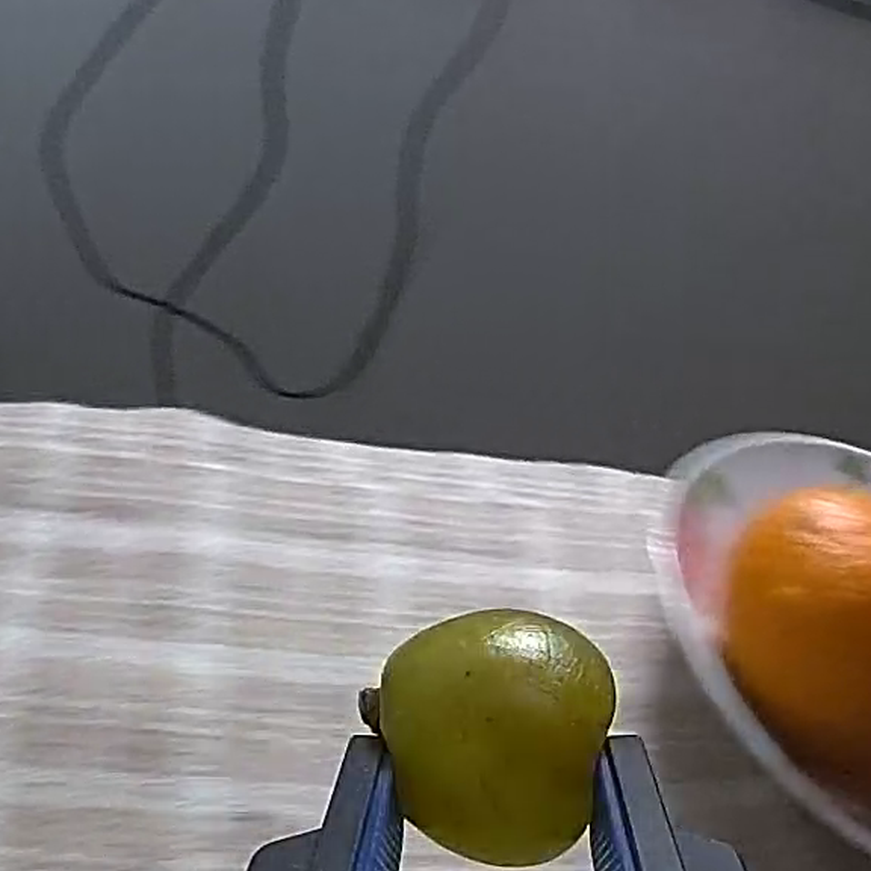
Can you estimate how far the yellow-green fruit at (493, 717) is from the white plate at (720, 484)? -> 19.3 centimeters
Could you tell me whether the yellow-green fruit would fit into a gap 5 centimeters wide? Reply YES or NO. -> YES
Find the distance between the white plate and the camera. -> 28.8 centimeters
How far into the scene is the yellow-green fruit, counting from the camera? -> 11.2 centimeters
